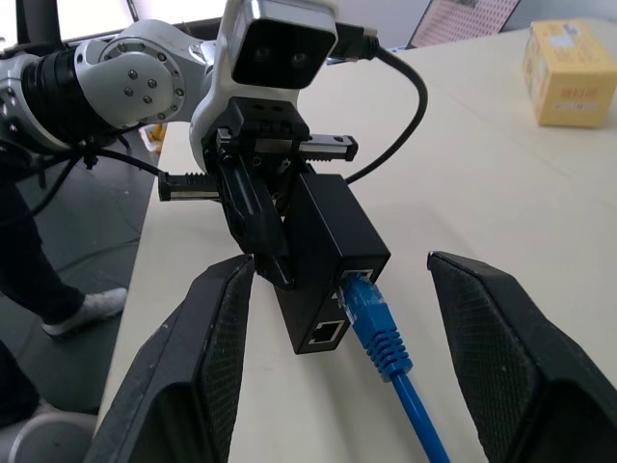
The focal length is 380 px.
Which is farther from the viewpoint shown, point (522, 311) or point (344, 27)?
point (344, 27)

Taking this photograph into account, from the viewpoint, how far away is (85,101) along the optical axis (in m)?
0.237

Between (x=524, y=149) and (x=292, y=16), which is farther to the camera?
(x=524, y=149)

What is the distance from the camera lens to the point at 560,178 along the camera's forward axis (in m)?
0.345

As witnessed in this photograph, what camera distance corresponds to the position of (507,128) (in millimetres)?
421

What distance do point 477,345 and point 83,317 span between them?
130.1 cm

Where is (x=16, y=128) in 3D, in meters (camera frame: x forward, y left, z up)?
(0.248, 0.189, 0.068)

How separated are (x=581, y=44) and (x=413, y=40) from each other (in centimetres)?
66.5

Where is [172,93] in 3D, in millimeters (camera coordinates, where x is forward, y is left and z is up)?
(234, 82, 86)

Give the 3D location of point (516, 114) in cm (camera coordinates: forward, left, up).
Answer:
(44.4, -24.9, 13.8)

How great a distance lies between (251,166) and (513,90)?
0.464m

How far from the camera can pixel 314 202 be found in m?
0.144

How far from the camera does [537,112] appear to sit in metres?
0.430

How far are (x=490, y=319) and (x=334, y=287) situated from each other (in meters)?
0.068

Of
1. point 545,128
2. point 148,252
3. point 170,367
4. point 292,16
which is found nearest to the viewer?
point 170,367

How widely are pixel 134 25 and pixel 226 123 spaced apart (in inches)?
4.22

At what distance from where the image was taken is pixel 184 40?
9.32 inches

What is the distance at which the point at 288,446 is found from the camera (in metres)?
0.193

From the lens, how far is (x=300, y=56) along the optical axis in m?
0.162

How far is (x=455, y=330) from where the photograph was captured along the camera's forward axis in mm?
87

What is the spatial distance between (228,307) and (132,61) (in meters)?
0.206

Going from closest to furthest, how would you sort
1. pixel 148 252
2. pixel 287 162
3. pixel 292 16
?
1. pixel 292 16
2. pixel 287 162
3. pixel 148 252

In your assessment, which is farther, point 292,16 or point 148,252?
point 148,252
